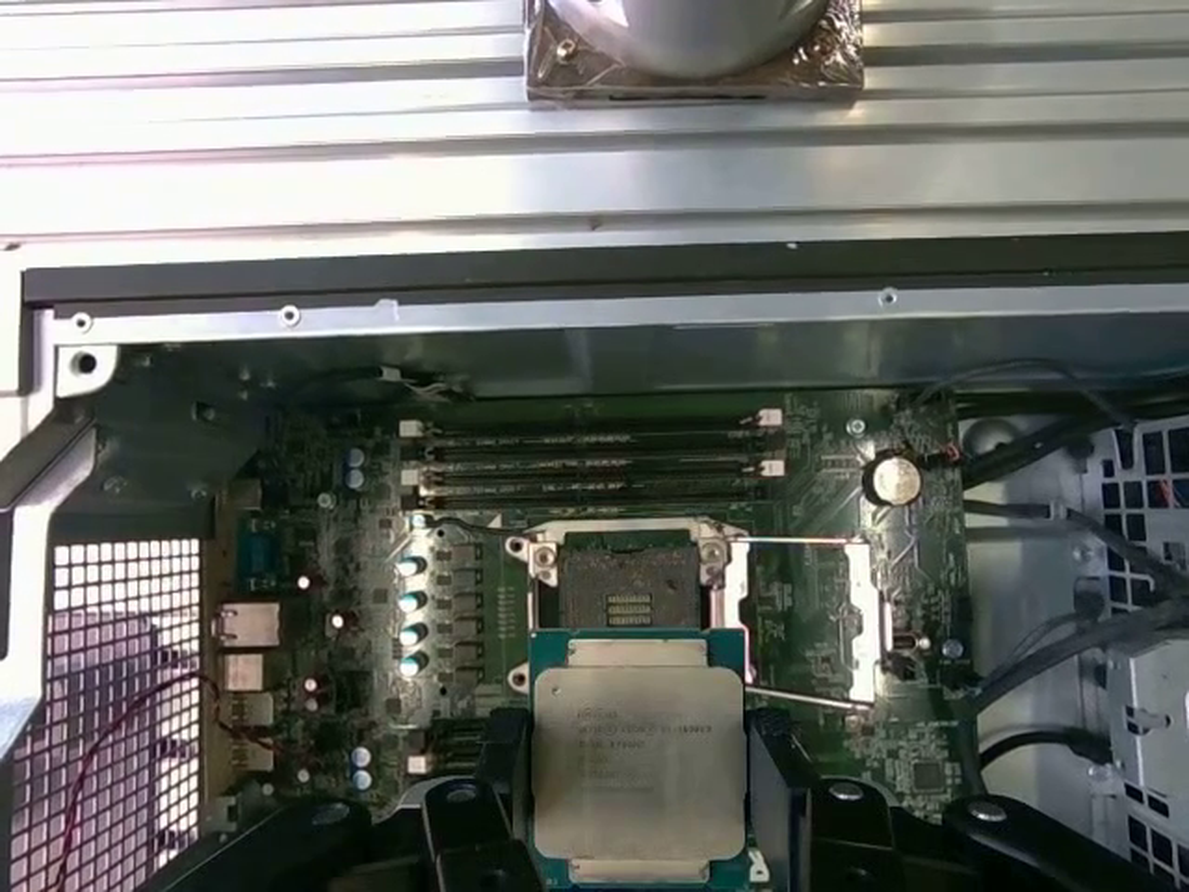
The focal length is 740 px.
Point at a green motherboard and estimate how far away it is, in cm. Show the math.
Location: (381, 524)
Edges: (229, 602), (968, 605)
Size in pixels = sqrt((968 - 229)^2 + (605 - 602)^2) = 739 px
Actual size: about 29.9 cm
Distance from the camera = focal length * actual size / size in pixels = 740 * 29.9 / 739 = 29.9 cm
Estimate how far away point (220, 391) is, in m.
0.242
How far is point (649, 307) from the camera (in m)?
0.169
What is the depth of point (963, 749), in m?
0.297
